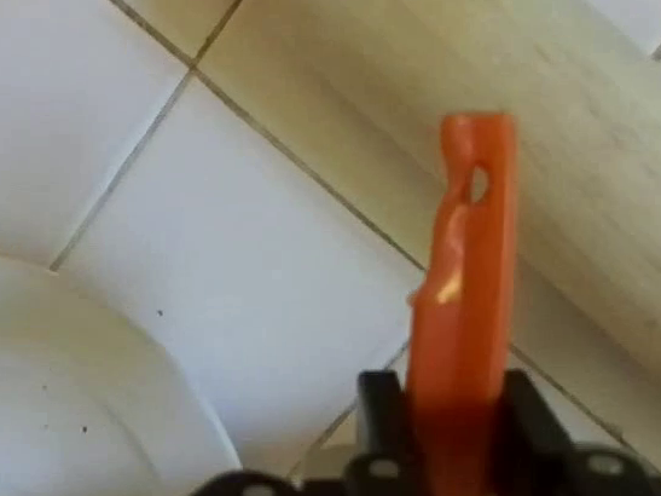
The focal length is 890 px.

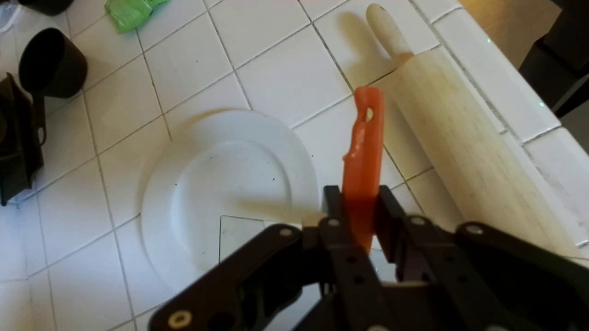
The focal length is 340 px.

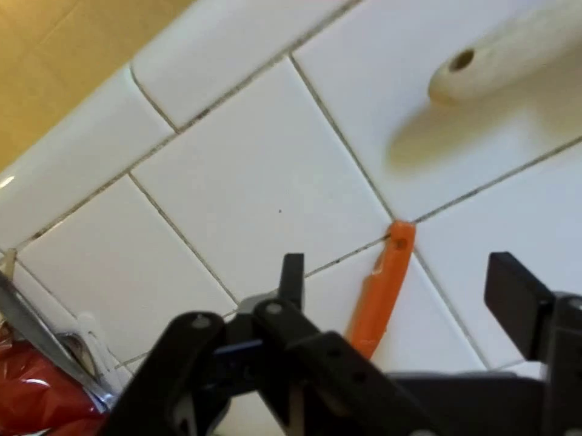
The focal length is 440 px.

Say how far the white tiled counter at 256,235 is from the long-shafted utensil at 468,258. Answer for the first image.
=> About 5.7 inches
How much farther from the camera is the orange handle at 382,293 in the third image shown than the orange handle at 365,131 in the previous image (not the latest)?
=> 3.4 inches
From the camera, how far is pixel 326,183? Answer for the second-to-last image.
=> About 13.9 inches
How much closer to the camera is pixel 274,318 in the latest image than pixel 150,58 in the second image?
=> 14.3 inches
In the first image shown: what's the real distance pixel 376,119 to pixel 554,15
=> About 2.0 inches
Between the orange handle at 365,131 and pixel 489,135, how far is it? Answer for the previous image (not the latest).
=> About 6.3 inches
